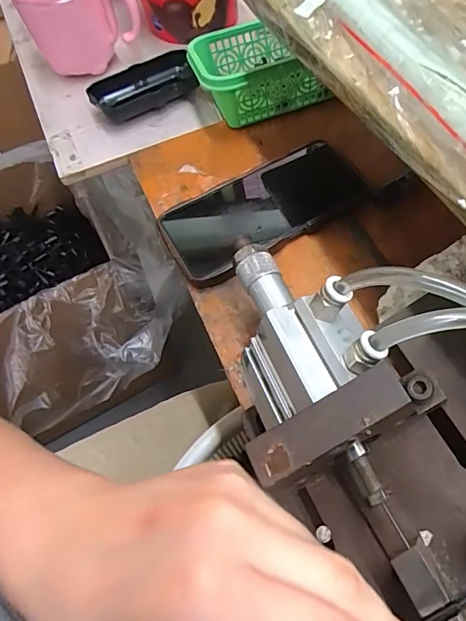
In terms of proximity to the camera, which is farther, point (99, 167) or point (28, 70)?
point (28, 70)

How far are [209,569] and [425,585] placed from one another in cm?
10.4

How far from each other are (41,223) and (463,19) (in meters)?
0.838

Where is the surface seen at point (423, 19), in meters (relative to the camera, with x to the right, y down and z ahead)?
(0.111, -0.170, 0.234)

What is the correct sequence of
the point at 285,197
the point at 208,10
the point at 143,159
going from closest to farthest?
the point at 285,197 < the point at 143,159 < the point at 208,10

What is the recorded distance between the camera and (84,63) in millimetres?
474

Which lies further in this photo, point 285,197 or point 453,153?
point 285,197

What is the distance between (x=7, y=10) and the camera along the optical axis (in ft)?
1.942

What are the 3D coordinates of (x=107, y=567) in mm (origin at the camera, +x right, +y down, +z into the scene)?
(-39, 82, 155)

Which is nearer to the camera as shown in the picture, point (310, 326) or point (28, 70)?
point (310, 326)

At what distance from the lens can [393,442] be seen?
23.0 centimetres

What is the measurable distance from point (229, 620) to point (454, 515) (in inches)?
5.22

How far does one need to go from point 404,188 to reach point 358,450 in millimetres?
231

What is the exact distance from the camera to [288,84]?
0.387 meters

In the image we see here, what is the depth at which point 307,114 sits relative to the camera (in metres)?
0.413

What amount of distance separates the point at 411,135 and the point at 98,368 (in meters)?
0.644

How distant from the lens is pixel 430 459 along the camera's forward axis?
0.723ft

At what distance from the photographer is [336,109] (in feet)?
1.364

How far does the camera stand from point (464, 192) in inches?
7.11

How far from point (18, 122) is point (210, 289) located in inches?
55.32

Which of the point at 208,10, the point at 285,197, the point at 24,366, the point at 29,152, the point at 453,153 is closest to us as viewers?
the point at 453,153

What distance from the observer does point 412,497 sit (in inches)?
8.63

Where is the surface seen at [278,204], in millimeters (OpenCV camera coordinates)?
(41, -92, 368)
